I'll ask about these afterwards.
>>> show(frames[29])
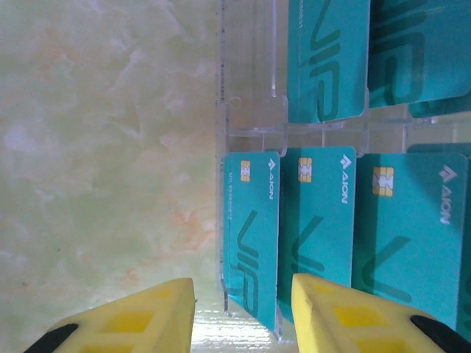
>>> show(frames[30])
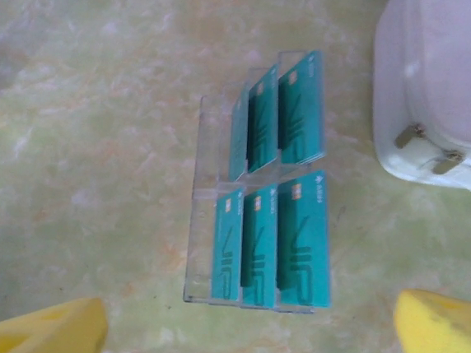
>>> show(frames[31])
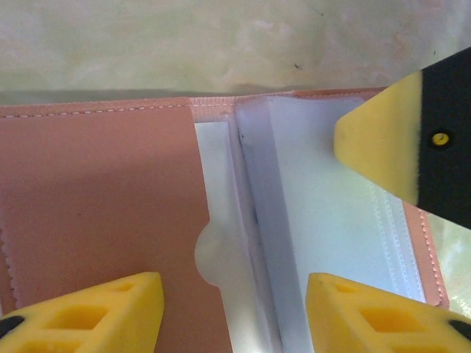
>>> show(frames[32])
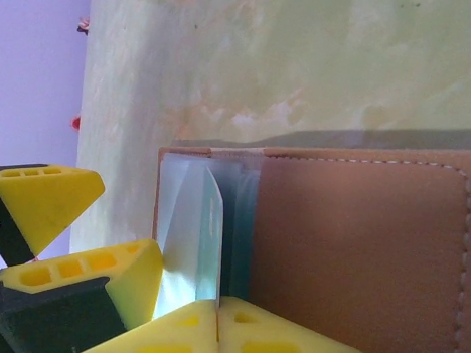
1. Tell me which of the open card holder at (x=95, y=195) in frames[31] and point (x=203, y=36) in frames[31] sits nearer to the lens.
the open card holder at (x=95, y=195) in frames[31]
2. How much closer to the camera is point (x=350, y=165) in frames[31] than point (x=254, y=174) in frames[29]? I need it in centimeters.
3.9 cm
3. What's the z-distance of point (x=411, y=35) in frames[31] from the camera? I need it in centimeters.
16.0 cm
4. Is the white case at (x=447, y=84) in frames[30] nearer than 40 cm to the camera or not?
yep
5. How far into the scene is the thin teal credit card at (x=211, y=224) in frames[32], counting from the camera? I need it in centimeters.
13.1 cm
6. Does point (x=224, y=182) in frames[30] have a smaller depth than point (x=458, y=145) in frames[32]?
nope
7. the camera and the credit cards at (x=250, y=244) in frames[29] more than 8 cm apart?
yep
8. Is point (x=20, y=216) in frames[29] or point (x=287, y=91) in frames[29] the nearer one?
point (x=287, y=91) in frames[29]
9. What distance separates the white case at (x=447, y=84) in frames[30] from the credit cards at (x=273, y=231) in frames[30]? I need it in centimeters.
18.3 cm
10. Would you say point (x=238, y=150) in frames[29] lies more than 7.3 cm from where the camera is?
yep
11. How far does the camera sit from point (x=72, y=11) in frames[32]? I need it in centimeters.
67.1 cm
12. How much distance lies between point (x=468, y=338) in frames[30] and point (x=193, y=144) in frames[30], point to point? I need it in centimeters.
30.7 cm
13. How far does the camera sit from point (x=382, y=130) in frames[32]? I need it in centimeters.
8.4 cm
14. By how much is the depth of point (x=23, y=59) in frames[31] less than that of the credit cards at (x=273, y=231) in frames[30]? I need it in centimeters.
13.1 cm
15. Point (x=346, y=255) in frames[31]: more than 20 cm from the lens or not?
nope
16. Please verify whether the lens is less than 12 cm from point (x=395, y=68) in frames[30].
nope
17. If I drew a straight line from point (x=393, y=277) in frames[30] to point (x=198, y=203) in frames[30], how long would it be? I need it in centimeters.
19.9 cm
